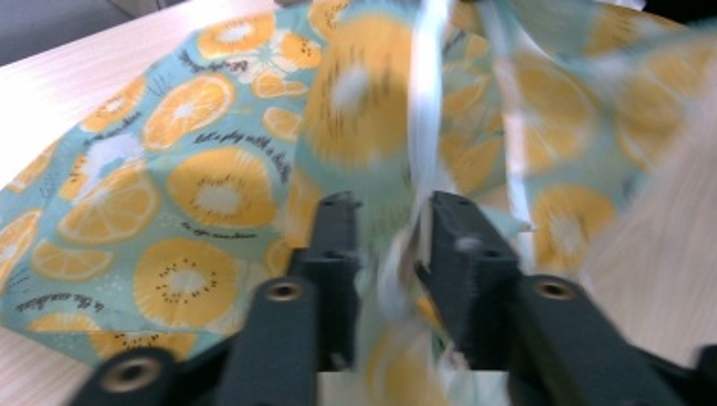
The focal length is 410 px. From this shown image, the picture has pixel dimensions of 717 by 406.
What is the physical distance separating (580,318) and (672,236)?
0.310m

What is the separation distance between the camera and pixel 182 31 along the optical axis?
0.437 meters

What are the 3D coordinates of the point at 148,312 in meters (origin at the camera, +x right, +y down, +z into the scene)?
(-0.109, 0.057, 0.213)

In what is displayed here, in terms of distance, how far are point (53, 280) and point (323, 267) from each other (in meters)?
0.207

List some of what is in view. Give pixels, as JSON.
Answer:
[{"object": "bag", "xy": [195, 159]}]

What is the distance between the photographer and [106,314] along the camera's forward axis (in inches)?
8.24

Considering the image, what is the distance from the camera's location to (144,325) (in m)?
0.209

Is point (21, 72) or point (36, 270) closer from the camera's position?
point (36, 270)

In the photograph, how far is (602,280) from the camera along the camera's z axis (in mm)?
274

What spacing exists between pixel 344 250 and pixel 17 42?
6.822 ft

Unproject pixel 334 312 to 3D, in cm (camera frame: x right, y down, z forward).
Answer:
(-0.5, 2.1, 8.0)

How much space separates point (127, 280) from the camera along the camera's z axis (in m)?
0.220

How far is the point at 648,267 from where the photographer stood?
28.3 cm

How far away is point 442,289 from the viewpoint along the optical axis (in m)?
0.091

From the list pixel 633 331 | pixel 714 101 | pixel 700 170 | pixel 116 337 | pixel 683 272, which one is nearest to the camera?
pixel 116 337

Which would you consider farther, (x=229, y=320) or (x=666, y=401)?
(x=229, y=320)

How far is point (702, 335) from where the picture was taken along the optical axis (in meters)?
0.253

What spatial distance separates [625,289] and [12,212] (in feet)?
1.297
